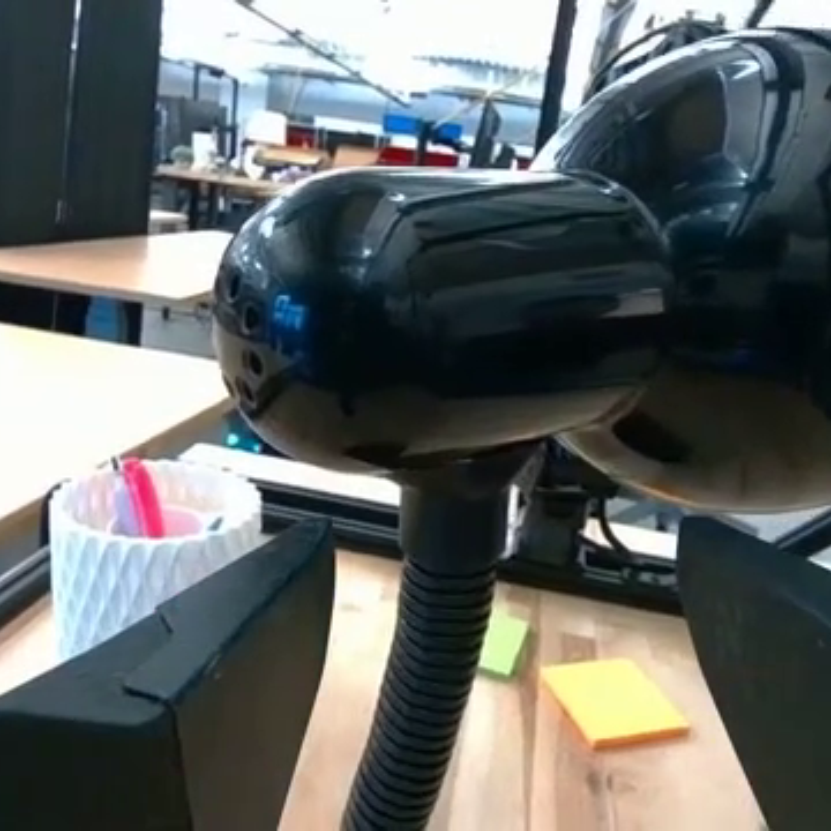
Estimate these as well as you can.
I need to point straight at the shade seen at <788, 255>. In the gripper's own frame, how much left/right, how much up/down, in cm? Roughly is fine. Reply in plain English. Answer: It's 5 cm right and 4 cm up.
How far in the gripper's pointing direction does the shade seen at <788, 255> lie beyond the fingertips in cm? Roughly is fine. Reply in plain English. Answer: Still 3 cm.
